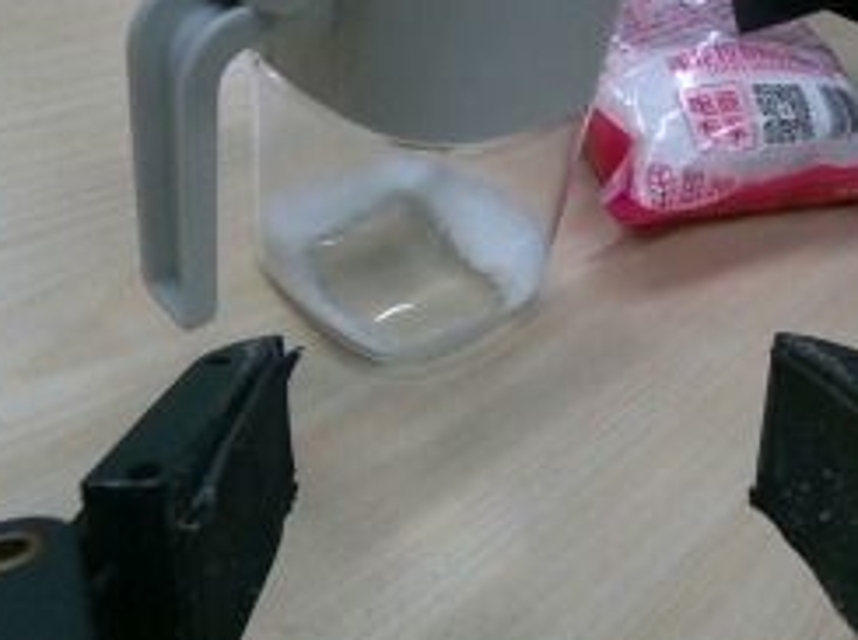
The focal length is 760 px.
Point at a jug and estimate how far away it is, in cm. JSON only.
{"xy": [414, 19], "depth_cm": 13.9}
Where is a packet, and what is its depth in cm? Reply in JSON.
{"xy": [733, 127], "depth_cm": 24.9}
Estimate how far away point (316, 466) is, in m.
0.174
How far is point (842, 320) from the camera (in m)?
0.249
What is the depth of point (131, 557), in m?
0.067
